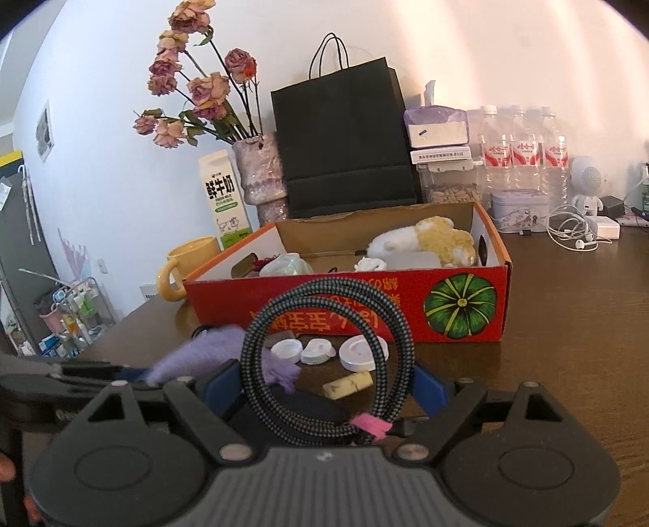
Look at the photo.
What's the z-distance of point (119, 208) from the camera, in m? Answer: It's roughly 1.05 metres from the lens.
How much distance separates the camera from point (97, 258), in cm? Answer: Estimated at 134 centimetres.
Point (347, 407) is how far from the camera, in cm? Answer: Roughly 20 centimetres from the viewpoint.
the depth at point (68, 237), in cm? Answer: Estimated at 143 centimetres.
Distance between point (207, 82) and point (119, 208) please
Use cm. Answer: I get 91 centimetres.
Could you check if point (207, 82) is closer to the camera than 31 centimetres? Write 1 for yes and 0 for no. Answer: 0
